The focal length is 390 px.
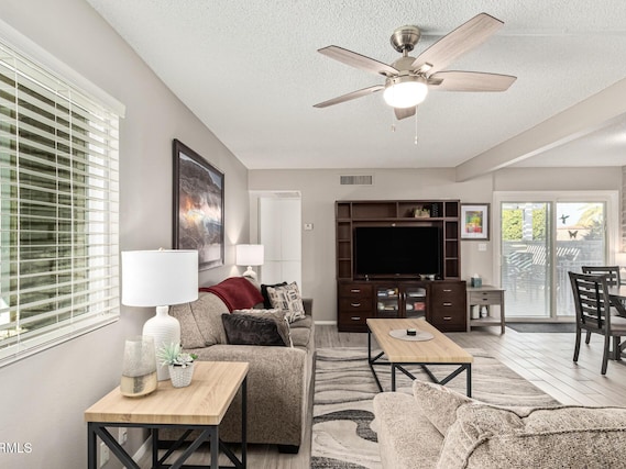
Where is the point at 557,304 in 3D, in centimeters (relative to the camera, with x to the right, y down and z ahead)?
(383, 111, 615)

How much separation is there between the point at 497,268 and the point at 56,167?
607 centimetres

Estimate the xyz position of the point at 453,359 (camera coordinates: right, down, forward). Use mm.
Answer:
(1019, 909, 2825)

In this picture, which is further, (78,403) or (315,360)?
(315,360)

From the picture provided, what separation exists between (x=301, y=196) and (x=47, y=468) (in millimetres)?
4884

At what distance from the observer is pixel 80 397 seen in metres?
1.74

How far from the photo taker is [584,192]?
6.14m

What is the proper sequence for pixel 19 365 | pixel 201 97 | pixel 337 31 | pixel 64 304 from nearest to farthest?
pixel 19 365, pixel 64 304, pixel 337 31, pixel 201 97

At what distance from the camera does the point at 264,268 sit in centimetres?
629

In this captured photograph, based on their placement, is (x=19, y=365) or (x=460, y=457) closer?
(x=460, y=457)

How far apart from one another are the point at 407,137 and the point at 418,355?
243cm

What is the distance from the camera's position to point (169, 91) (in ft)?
9.26

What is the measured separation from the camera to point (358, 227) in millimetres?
5850

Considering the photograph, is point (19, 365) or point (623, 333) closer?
point (19, 365)

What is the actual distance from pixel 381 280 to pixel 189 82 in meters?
3.91

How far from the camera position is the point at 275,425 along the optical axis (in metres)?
2.38

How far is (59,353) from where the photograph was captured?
1.60 m

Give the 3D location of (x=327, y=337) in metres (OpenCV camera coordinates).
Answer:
(0.19, 1.40, 5.23)

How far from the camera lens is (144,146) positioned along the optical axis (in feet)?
7.88

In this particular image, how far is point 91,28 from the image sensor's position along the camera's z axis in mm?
1828

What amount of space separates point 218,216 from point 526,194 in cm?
484

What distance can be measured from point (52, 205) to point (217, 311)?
1515mm

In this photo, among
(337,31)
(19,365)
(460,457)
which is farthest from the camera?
(337,31)
